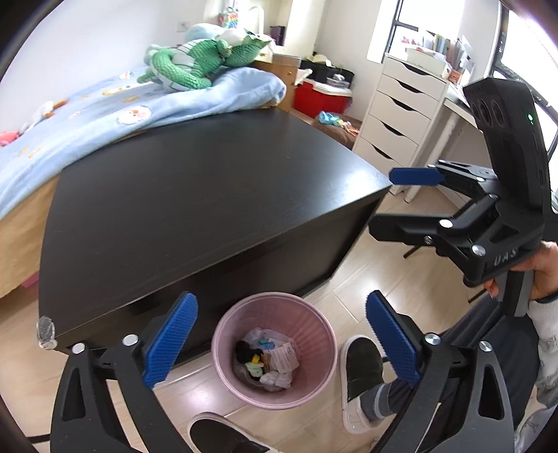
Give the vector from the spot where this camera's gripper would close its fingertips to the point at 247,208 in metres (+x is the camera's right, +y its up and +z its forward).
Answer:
(-0.041, 0.069, 0.126)

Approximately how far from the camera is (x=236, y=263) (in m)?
0.23

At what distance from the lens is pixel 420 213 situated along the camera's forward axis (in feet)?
3.29

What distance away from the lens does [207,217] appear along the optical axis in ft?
0.78

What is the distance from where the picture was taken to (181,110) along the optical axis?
1.310 feet

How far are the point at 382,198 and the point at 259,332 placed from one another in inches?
15.76

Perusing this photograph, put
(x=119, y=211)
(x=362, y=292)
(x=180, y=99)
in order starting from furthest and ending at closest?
(x=362, y=292) > (x=180, y=99) > (x=119, y=211)

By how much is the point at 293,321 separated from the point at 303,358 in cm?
10.5

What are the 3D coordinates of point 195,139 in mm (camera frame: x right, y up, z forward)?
(-165, 187, 359)

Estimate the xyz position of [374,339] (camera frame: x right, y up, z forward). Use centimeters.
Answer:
(27.3, -30.5, 54.2)

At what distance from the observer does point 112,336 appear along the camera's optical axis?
7.63 inches

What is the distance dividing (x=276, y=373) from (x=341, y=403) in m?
0.21

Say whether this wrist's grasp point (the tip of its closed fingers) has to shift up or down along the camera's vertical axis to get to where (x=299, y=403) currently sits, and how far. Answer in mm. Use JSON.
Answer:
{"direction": "down", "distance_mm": 222}

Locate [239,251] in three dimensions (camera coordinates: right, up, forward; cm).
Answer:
(-4.3, -1.6, 21.6)

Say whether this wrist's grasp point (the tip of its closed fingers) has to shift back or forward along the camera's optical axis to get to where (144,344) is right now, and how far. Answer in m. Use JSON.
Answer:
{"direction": "back", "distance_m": 0.065}

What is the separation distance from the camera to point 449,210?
1102 mm

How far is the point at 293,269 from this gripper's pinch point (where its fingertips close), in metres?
0.27

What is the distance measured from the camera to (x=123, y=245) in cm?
19.4

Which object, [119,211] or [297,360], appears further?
[297,360]

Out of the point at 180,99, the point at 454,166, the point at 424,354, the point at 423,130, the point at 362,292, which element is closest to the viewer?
the point at 424,354

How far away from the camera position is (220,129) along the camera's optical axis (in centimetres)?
39.7

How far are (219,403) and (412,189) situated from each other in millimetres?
1233

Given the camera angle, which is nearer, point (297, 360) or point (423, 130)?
point (297, 360)

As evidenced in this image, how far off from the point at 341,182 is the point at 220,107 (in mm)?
357

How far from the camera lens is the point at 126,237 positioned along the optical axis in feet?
0.66

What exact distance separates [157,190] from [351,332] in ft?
1.91

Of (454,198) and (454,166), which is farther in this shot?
(454,198)
